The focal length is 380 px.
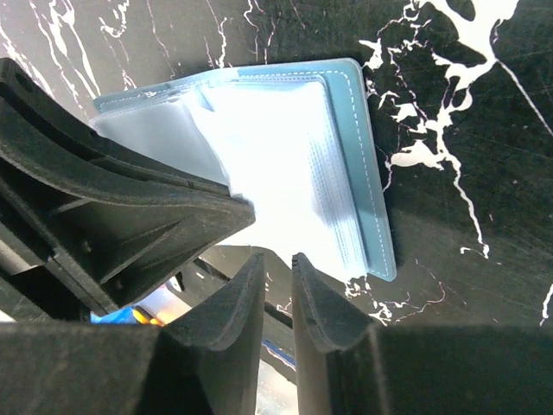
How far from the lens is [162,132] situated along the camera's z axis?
7.24 inches

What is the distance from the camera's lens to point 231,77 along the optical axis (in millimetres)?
162

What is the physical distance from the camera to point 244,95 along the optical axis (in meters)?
0.15

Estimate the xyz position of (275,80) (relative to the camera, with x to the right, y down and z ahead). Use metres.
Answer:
(0.000, -0.048, 0.143)

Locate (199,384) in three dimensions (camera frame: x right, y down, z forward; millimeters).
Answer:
(-10, 23, 49)

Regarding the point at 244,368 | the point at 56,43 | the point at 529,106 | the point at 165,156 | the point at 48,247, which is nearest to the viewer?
the point at 244,368

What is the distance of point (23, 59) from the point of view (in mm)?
320

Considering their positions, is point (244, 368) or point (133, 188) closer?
point (244, 368)

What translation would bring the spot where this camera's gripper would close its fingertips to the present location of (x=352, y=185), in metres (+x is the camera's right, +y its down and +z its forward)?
(0.031, -0.030, 0.002)

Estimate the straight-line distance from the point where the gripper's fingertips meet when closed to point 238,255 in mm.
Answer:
144

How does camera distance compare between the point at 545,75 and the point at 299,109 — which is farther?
the point at 299,109

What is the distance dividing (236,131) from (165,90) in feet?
0.15

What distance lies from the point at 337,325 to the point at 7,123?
112 millimetres

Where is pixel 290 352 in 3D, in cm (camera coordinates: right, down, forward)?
(1.4, 13.9, 35.7)

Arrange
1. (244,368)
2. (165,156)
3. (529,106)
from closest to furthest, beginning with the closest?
(244,368) < (529,106) < (165,156)

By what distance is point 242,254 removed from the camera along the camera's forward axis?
0.28 meters

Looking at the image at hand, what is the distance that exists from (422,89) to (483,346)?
100 millimetres

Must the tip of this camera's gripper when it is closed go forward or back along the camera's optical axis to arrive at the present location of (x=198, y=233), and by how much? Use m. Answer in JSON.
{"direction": "forward", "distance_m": 0.032}

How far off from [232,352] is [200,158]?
14.5 centimetres

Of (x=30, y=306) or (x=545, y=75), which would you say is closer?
(x=545, y=75)

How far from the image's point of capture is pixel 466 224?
0.14 meters

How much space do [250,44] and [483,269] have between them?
0.415ft

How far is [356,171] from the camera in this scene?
14.5 centimetres

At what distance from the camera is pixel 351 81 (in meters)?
0.12

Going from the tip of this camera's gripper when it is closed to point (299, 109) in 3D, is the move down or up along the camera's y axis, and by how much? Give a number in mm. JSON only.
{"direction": "up", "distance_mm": 56}

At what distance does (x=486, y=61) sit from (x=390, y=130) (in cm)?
3.8

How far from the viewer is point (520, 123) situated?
0.10 meters
